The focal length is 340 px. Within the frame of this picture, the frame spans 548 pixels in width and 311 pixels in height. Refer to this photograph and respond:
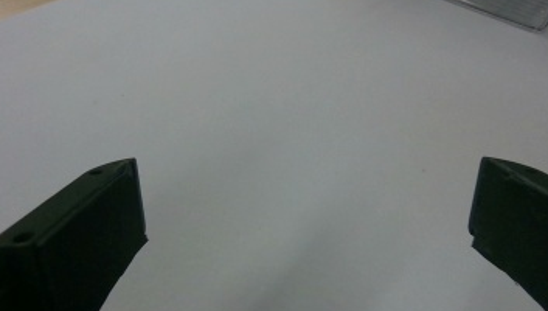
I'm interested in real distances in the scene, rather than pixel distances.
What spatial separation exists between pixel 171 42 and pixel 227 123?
4.22 inches

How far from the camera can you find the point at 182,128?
22.4 centimetres

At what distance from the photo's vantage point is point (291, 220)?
0.607 ft

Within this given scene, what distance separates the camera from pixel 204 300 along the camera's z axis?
159mm

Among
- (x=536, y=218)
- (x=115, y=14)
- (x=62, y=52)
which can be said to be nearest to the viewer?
(x=536, y=218)

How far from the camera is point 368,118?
9.13 inches

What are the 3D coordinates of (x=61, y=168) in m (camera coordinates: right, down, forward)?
(-0.127, 0.008, 0.202)

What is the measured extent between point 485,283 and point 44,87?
30.5 cm

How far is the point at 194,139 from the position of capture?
21.8cm

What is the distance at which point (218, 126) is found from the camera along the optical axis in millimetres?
226

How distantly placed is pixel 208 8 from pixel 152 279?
0.25 m

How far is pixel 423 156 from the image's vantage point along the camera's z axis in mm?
213

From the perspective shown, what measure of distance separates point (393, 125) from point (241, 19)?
0.563 ft

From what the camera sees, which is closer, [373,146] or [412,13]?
[373,146]

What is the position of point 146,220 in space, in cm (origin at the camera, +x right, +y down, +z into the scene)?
(-6.8, 3.5, 18.3)

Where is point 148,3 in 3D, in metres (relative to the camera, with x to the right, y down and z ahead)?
(-0.121, -0.146, 0.320)

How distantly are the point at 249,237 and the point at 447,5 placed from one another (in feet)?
1.01

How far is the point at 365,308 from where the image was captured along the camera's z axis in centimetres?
15.8

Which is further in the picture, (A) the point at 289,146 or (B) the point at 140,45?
(B) the point at 140,45

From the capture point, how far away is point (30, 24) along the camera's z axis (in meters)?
0.30

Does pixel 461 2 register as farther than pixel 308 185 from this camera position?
Yes

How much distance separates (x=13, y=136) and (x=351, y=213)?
218 millimetres

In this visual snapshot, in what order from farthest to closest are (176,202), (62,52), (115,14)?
1. (115,14)
2. (62,52)
3. (176,202)
